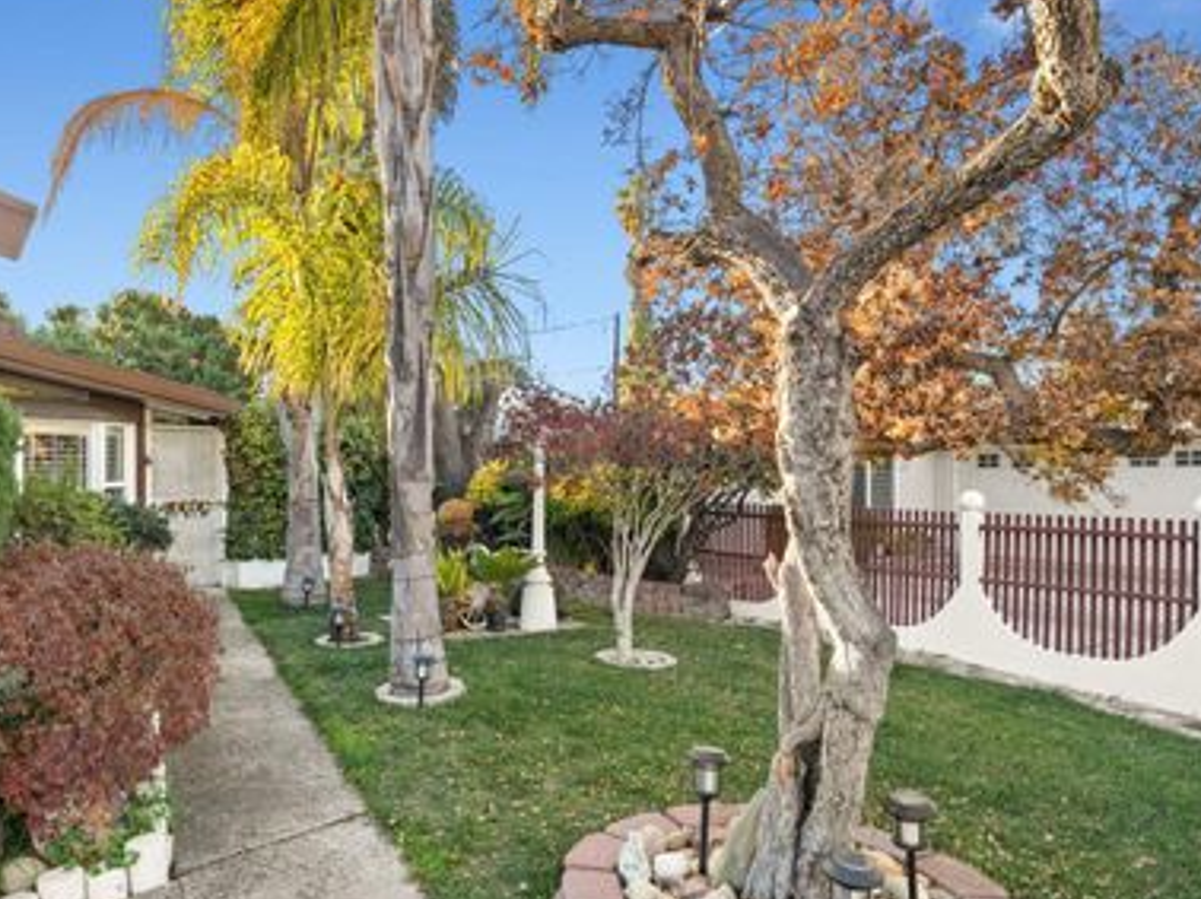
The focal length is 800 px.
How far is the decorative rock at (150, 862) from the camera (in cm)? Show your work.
Opposite edges: (150, 832), (150, 891)
Actual size ≈ 26.8 cm
Size in pixels = 891 − 832 = 59 px
Distance = focal length × actual size ÷ size in pixels = 800 × 26.8 ÷ 59 = 363.4 cm
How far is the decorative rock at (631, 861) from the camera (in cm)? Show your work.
Opposite edges: (634, 831), (634, 883)
Actual size ≈ 21.8 cm
Size in pixels = 883 − 831 = 52 px
Distance = focal length × actual size ÷ size in pixels = 800 × 21.8 ÷ 52 = 335.4 cm
